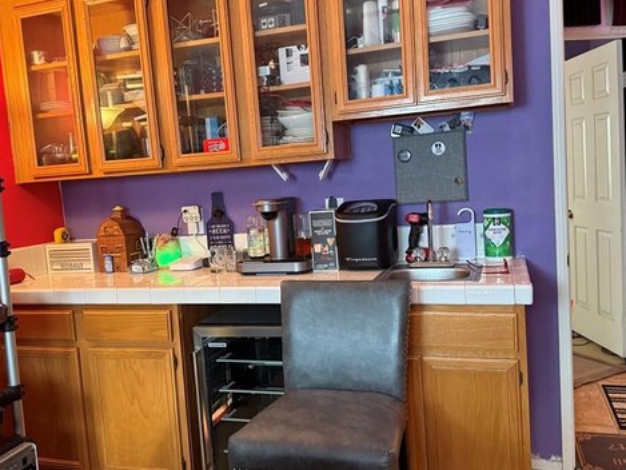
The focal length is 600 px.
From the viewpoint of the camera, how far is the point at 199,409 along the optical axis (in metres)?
2.44

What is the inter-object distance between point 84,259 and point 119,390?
0.82 metres

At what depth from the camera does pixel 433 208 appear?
109 inches

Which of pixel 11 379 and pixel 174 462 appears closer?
pixel 11 379

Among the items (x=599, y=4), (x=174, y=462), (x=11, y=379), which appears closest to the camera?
(x=11, y=379)

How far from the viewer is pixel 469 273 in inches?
97.7

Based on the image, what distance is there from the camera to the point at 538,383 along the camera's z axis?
2.70 m

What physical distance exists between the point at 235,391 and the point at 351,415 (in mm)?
851

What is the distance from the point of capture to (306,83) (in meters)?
2.58

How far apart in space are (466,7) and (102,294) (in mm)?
1867

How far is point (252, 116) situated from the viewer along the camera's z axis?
2.64 meters

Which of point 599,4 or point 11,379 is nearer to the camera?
point 11,379

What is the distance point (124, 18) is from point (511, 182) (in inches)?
75.1

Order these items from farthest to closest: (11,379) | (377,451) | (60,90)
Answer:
(60,90) → (11,379) → (377,451)

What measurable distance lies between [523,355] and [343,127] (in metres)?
1.26

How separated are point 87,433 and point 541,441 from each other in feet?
6.54

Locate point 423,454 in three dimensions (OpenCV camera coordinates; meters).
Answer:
(0.40, 0.80, 2.20)

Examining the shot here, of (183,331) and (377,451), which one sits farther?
(183,331)

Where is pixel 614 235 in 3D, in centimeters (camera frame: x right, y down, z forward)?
(192, 0, 388)

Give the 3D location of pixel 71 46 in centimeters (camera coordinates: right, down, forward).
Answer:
(-115, -90, 284)

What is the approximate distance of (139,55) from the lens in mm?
2768

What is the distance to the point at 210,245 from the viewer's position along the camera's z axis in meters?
2.98

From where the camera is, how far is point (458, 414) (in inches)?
84.6
